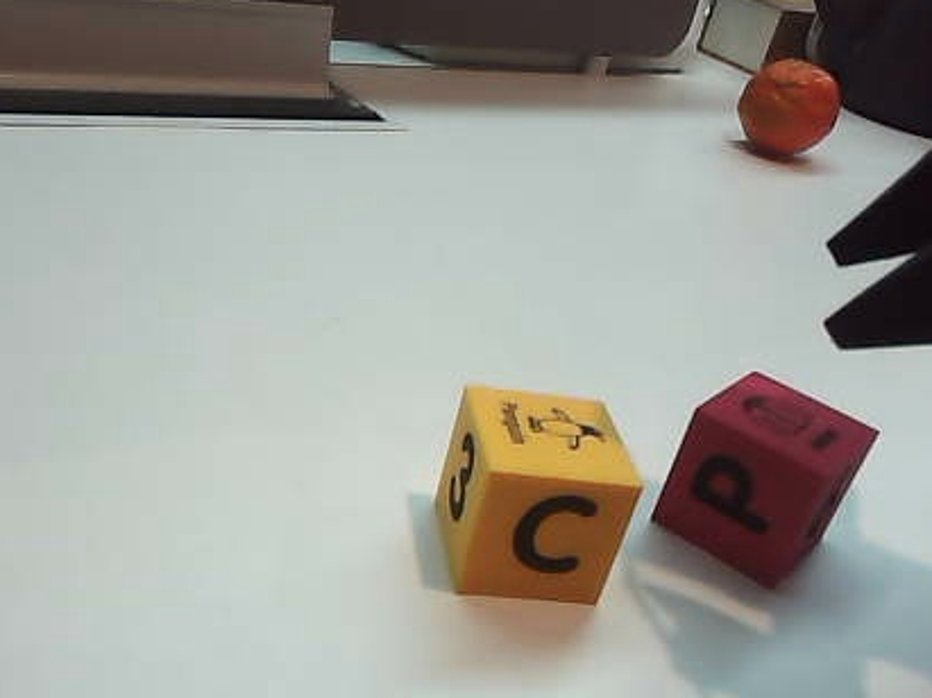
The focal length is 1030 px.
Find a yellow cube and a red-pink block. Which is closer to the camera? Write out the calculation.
Yellow cube: pixel (540, 483), depth ≈ 31.6 cm
Red-pink block: pixel (767, 461), depth ≈ 35.4 cm
Depths: 31.6 < 35.4
Closer to the camera: yellow cube
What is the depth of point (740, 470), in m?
0.36
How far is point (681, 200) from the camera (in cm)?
72.9
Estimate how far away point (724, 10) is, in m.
1.20
